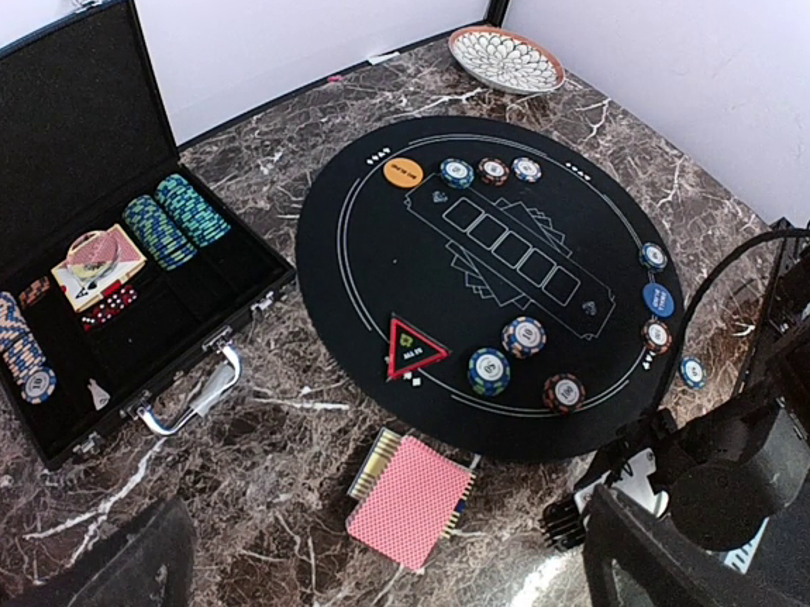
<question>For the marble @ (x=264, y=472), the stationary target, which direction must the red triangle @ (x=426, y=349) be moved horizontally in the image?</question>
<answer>left</answer>
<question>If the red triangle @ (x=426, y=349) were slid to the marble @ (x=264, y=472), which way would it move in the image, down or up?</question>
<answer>down</answer>
